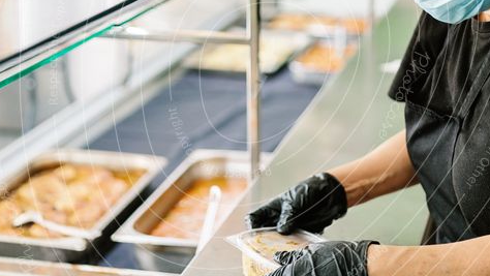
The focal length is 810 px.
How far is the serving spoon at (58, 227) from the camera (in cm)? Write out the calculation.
Edge pixels: (13, 219), (95, 234)
Real size parallel to the image plane ≈ 13.8 cm
Apparent size = √((95 - 13)² + (234 - 219)²) = 83 px
Depth = focal length · real size / apparent size = 810 · 13.8 / 83 = 134.7 cm
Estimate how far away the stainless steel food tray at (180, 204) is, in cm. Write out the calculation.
Edge pixels: (250, 154), (149, 261)
Real size parallel to the image plane ≈ 25.3 cm
Apparent size = √((250 - 149)² + (261 - 154)²) = 147 px
Depth = focal length · real size / apparent size = 810 · 25.3 / 147 = 139.4 cm
